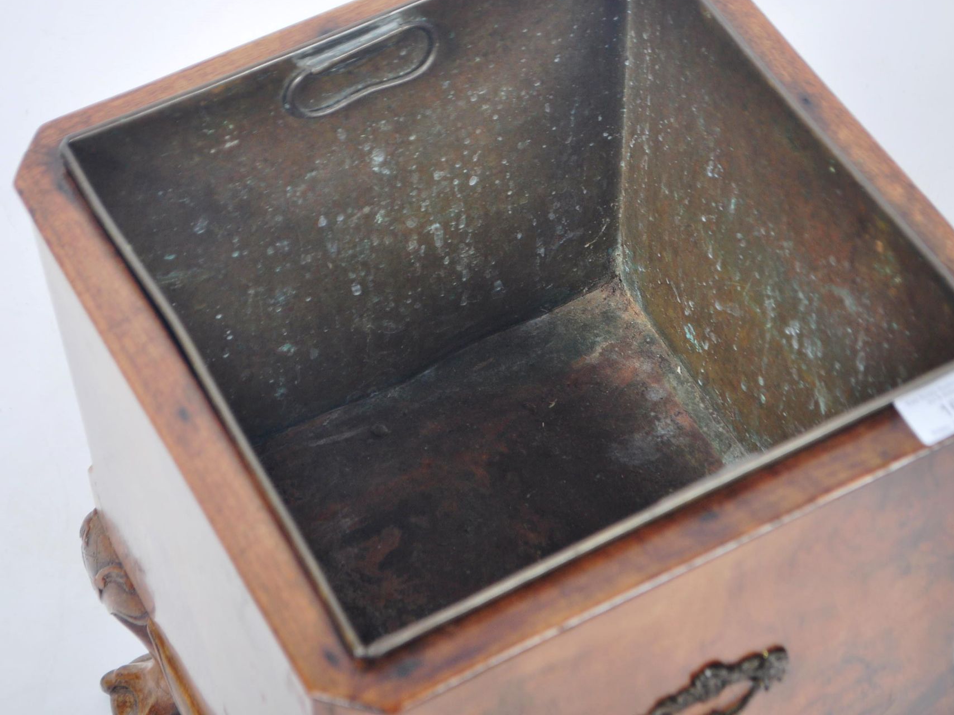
In the real world, how long is the metal handle loop, in cm? Format: JSON -> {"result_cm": 8.6}
For this image, determine the depth of the metal handle loop. Give it in cm. Format: JSON -> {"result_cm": 119.8}
